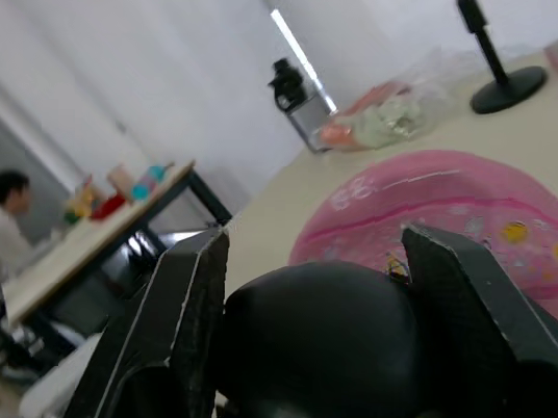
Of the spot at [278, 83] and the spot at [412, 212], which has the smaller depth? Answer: Looks like the spot at [412, 212].
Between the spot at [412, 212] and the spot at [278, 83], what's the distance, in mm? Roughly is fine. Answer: roughly 631 mm
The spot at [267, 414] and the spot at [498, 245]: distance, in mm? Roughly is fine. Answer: Approximately 168 mm.
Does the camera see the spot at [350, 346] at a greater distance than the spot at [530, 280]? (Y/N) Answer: N
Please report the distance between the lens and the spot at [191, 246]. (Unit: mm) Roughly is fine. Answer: Roughly 79 mm from the viewpoint.
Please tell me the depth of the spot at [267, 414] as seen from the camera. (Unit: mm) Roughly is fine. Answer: Close to 65 mm.
